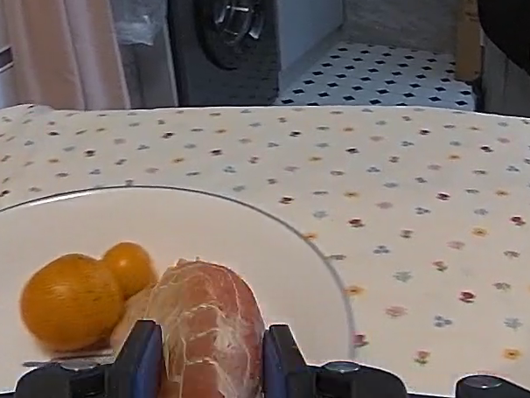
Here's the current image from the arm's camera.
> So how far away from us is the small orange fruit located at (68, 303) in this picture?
I'd say 25.3 centimetres.
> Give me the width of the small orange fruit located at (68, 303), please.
Maybe 4.3 centimetres.
